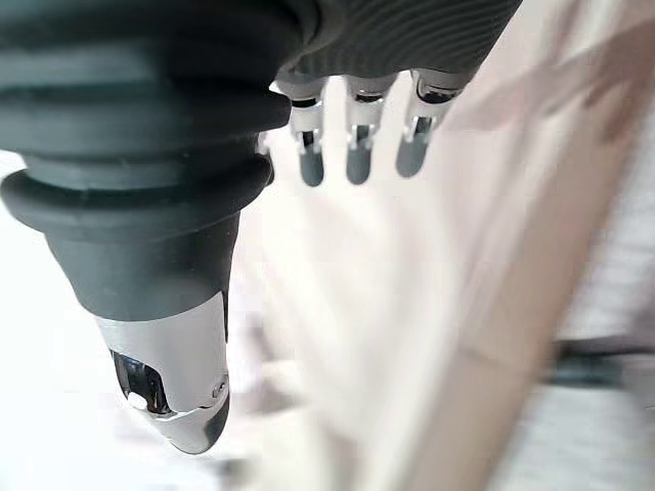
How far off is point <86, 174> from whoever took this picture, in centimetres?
5.1 cm
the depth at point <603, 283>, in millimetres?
461 mm
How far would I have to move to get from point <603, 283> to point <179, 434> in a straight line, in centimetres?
58.3 cm
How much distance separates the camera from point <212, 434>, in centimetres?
10.0 cm
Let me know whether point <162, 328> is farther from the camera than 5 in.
No
